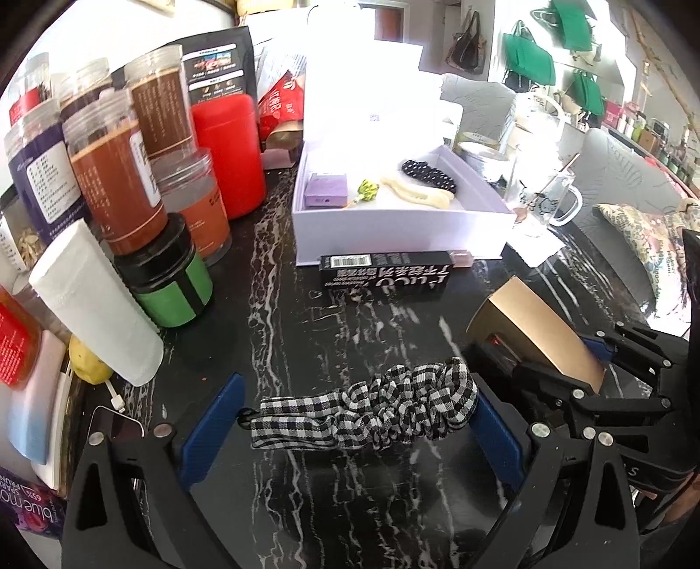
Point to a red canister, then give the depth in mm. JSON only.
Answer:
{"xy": [228, 152], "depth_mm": 247}

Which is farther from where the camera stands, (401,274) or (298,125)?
(298,125)

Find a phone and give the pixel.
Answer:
(114, 425)

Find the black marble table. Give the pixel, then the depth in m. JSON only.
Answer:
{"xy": [350, 333], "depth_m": 0.208}

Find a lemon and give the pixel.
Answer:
(88, 363)

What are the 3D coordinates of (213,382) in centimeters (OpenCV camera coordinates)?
(-10.2, 6.5, 17.6)

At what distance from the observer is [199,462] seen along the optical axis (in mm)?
63

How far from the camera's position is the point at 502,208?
25.0 centimetres

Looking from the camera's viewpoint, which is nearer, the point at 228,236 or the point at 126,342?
the point at 126,342

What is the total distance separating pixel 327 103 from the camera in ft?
1.189

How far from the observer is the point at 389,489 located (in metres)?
0.132

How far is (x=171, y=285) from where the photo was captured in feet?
0.573

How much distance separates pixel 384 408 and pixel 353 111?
1.426ft

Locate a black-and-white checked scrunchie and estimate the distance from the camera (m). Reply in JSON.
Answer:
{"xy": [372, 412], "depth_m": 0.095}

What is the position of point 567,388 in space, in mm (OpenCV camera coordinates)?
(119, 50, 103)

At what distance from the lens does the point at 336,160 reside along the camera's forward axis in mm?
385

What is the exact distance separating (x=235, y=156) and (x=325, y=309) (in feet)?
0.672

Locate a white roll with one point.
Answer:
(96, 301)

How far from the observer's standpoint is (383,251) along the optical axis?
0.252 m

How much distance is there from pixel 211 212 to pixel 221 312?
0.098 m

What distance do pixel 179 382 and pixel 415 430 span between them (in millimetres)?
180

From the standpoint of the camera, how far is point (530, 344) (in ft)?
0.424

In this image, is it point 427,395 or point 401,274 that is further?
point 401,274
